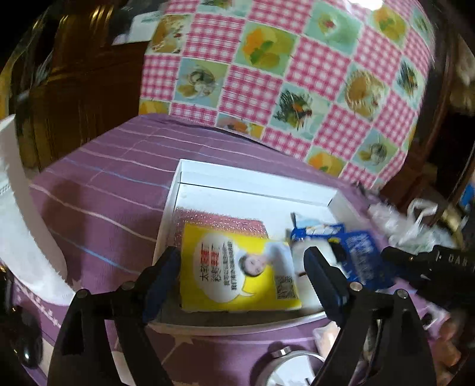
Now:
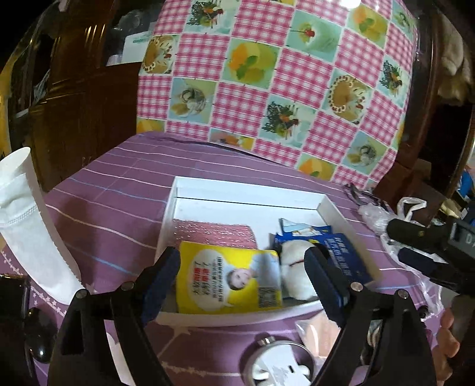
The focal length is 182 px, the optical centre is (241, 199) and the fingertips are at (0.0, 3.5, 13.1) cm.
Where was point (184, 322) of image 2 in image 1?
[186, 331]
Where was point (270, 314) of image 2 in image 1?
[284, 322]
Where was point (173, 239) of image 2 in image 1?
[175, 231]
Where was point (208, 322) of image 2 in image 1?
[214, 331]
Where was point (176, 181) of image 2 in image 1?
[181, 164]
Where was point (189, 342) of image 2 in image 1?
[192, 352]
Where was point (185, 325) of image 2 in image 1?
[188, 334]
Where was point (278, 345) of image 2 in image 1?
[294, 357]
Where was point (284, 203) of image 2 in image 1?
[295, 196]
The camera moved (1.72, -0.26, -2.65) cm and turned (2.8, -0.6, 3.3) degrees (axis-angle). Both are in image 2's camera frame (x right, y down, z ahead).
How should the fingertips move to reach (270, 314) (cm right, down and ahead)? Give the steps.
Same point in image 1: (284, 322)
Lens distortion: too large to triangulate
Estimated depth: about 12.9 cm
Right of the camera: about 2.4 cm
Down from the camera: about 9.7 cm
From the fingertips = (right, down, depth) - fingertips = (2.4, 9.7, 12.9) - (0.0, 3.5, 13.1) = (2.4, 6.2, -0.2) cm
If I closed now, would that point be between the fingertips? no
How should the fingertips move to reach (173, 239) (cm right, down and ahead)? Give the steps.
Same point in image 1: (175, 231)
Lens distortion: small
With the camera's turn undone = (175, 231) rotated by (-2.8, 0.6, -3.3) degrees = (179, 244)
Disparity in x = 179 - 173 = 6 px, too small to triangulate
Estimated depth: about 18.8 cm
Right of the camera: about -7.5 cm
Down from the camera: about 4.5 cm
From the fingertips = (right, down, depth) - fingertips = (-7.5, 4.5, 18.8) - (0.0, 3.5, 13.1) = (-7.5, 1.0, 5.7) cm
If I closed now, would that point be between the fingertips? no
